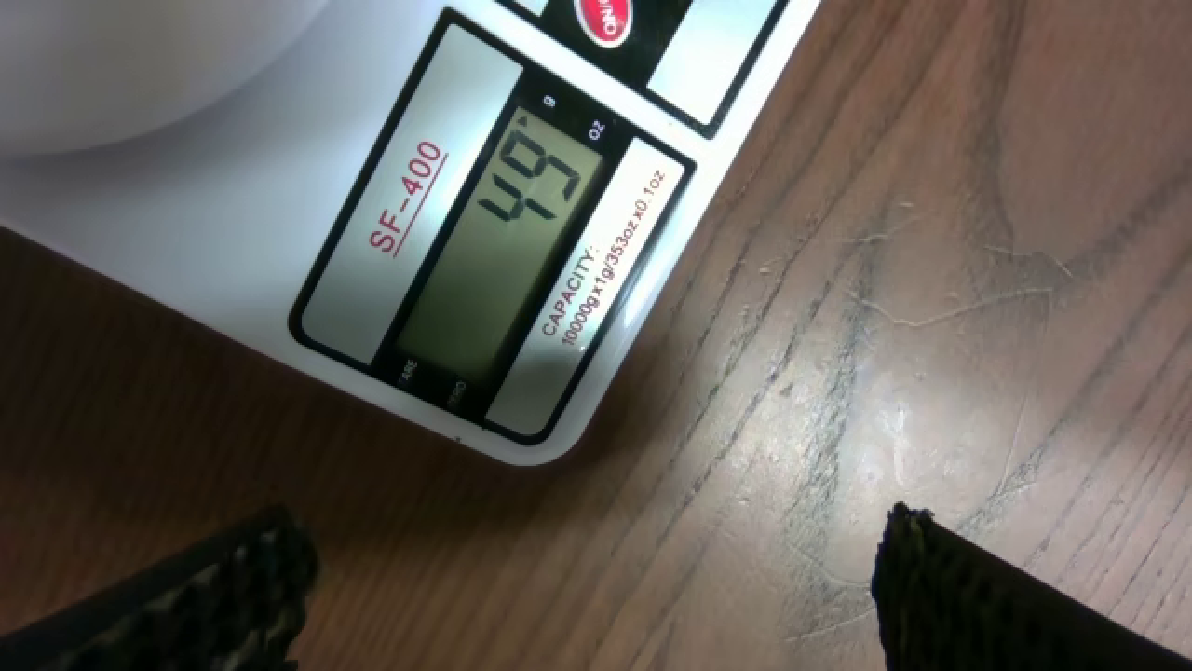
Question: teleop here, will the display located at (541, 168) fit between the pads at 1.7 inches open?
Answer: yes

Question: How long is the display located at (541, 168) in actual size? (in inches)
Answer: Best guess, 2.1 inches.

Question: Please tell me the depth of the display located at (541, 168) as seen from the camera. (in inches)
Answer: Looks like 4.7 inches.

